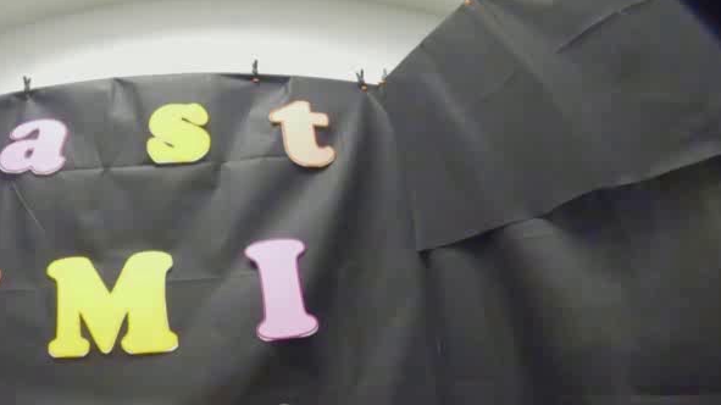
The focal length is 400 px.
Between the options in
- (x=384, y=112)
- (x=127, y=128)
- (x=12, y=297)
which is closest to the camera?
(x=12, y=297)

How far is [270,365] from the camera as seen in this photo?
0.902 m

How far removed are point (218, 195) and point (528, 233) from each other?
833 mm

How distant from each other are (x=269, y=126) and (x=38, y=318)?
0.963 m

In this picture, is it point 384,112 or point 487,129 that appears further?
point 384,112

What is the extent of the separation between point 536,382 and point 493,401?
0.152 metres

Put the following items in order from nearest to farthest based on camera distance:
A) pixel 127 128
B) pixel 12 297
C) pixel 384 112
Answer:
pixel 12 297, pixel 127 128, pixel 384 112

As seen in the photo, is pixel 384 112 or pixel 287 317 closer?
pixel 287 317

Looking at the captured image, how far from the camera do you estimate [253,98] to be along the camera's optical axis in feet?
4.306

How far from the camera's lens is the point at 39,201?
850mm

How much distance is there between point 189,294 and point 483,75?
1.053 meters

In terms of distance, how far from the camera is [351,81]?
59.79 inches

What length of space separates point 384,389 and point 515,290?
0.472 meters

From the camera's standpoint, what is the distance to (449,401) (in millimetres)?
971

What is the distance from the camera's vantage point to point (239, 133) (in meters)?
1.218

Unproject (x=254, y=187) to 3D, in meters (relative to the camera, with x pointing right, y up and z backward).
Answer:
(-0.305, 0.055, -1.130)

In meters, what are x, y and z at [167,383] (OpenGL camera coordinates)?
(-0.456, -0.493, -0.773)

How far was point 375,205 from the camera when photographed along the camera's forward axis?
127.1 cm

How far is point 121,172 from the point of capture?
3.291 ft

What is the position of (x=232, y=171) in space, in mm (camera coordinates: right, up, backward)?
(-372, 114, -1139)

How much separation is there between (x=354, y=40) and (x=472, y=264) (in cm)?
164.8

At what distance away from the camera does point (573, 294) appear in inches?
29.03

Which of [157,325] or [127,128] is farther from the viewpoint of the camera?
[127,128]
